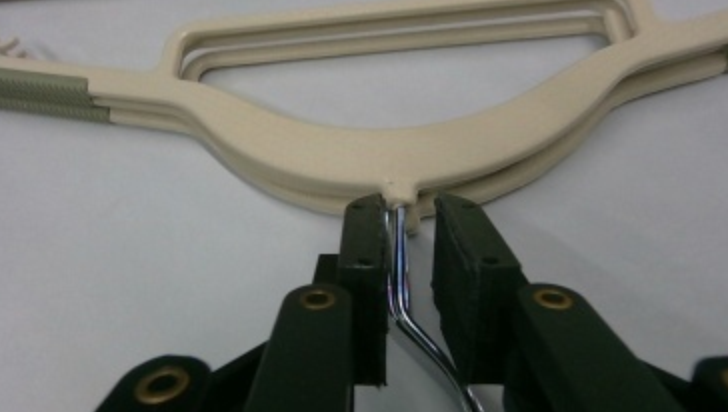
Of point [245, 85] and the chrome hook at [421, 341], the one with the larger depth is point [245, 85].
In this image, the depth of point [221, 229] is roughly 13 centimetres.
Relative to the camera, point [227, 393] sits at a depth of 6 centimetres.
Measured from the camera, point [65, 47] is 18 centimetres away.
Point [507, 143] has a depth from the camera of 12 centimetres.
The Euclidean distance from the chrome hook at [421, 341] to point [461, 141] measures 5 centimetres.
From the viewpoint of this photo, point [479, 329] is 7 centimetres away.
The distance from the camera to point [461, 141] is 11 centimetres.
